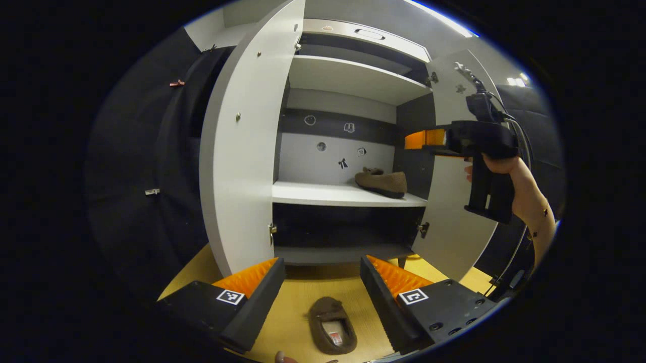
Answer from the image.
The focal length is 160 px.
**I want to know how far the point at (244, 149) is from the point at (265, 94).
A: 3.9 cm B: 2.3 cm C: 6.7 cm D: 11.4 cm**
D

**I want to know how far the point at (196, 236) is from the point at (346, 239).
A: 183.9 cm B: 83.7 cm**
B

**I want to know how far the point at (313, 138) is from the point at (396, 248).
A: 28.5 cm B: 55.2 cm**
B

**In this picture, how far from the camera is the point at (396, 248)?
A: 46.5 cm B: 12.0 cm C: 23.6 cm D: 91.3 cm**
A

**Depth to the point at (346, 239), please.
A: 52.8 cm B: 84.6 cm**
A

**Is the point at (313, 138) more than 30 cm from where the picture was taken?
A: Yes B: No**
A

**Of the two, the point at (244, 149) and the point at (307, 91), which one is farther back?
A: the point at (244, 149) B: the point at (307, 91)**
B

**In terms of distance to the camera, which is greater: the point at (196, 236) or the point at (265, 94)?
A: the point at (196, 236) B: the point at (265, 94)**
A

